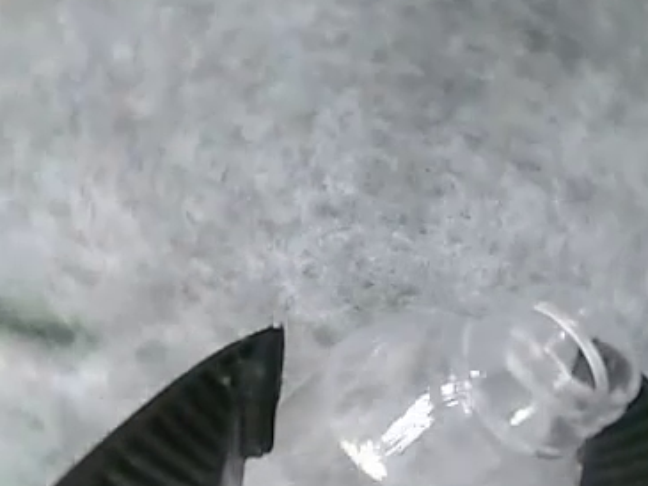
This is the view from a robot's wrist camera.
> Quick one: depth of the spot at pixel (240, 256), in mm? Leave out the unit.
158
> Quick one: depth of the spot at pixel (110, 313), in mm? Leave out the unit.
166
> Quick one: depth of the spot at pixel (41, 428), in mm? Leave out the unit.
181
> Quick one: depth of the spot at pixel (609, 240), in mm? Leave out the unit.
151
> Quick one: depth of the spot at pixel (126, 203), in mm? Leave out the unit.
155
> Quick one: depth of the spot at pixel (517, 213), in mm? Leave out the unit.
150
